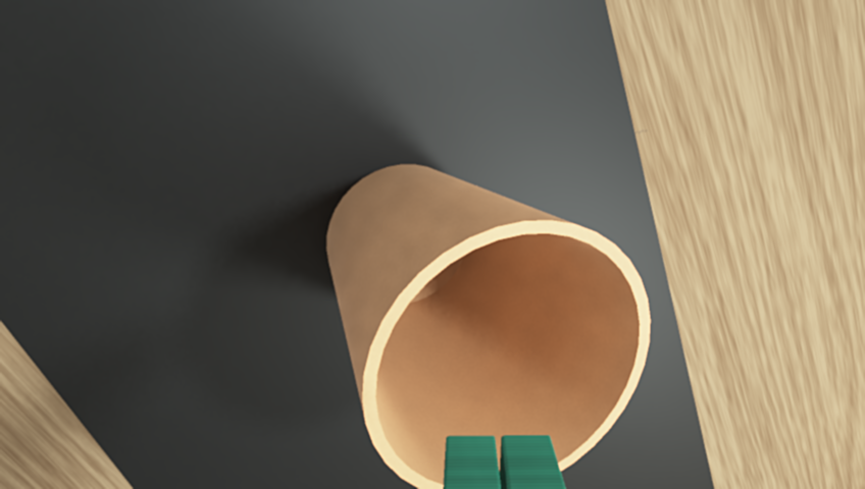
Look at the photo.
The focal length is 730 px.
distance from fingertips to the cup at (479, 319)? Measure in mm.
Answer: About 118 millimeters from the cup at (479, 319).
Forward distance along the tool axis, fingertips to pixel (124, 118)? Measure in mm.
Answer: About 109 millimeters.
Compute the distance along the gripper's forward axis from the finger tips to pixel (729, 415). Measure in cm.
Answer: I'd say 17.9 centimeters.
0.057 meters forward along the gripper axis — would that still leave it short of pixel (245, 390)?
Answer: Yep
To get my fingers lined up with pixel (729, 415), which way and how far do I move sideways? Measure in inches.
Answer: Approximately 5.1 inches to the right.
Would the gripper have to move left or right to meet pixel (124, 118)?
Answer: My answer: left.
